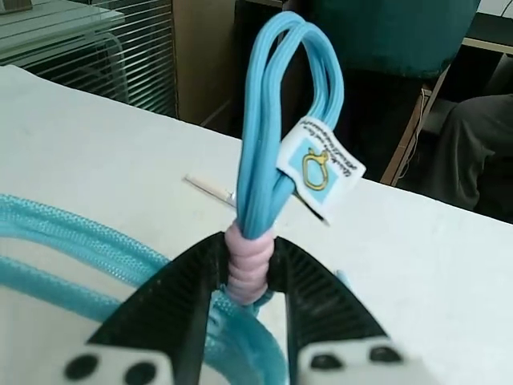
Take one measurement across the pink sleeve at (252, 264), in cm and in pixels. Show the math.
Real span: about 1.5 cm
Endpoints: (228, 260), (268, 267)
Span in the image = sqrt((268 - 228)^2 + (267 - 260)^2) = 41 px
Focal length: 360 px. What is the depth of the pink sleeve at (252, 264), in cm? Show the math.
Distance = focal length * real span / span in the image = 360 * 1.5 / 41 = 13.2 cm
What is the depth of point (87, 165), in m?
0.418
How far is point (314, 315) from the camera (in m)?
0.095
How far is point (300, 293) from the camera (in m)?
0.104
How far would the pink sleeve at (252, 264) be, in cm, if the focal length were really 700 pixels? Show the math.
Distance = focal length * real span / span in the image = 700 * 1.5 / 41 = 25.6 cm
